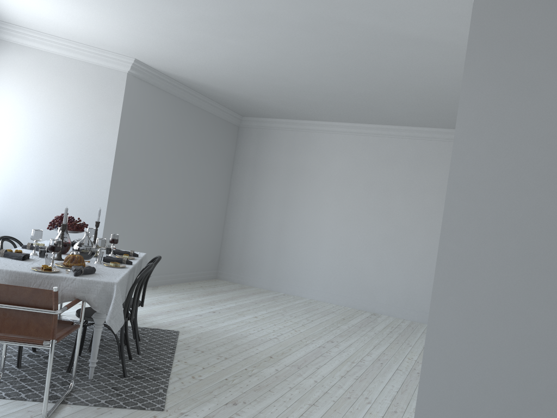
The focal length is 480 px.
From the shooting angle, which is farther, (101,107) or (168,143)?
(168,143)

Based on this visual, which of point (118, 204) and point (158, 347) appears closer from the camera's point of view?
point (158, 347)

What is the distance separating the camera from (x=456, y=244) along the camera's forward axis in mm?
2005

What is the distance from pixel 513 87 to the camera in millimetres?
1962

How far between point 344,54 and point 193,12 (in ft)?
5.57

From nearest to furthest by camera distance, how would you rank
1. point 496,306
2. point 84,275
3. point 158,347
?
1. point 496,306
2. point 84,275
3. point 158,347

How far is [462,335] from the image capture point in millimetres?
1972

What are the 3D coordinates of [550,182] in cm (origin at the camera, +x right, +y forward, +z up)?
(106, 189, 11)

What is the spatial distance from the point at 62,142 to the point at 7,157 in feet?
2.23

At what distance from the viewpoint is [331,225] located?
29.7 feet

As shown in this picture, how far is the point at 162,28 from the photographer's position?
5.39 m

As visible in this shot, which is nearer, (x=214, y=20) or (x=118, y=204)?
(x=214, y=20)

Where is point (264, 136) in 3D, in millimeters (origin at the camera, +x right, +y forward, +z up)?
(-280, 9722, 1464)

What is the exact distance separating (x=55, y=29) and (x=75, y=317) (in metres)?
3.53

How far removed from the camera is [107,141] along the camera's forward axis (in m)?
6.77

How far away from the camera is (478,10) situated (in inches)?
80.1

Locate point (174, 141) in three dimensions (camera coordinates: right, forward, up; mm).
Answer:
(-1737, 8044, 1120)

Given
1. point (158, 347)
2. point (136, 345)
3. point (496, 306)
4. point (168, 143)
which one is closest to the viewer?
point (496, 306)

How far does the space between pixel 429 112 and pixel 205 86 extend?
11.5 feet

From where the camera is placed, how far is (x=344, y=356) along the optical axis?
5.43m

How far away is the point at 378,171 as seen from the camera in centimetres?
877

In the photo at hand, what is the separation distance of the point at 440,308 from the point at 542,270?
16.4 inches

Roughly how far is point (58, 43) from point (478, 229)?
614cm
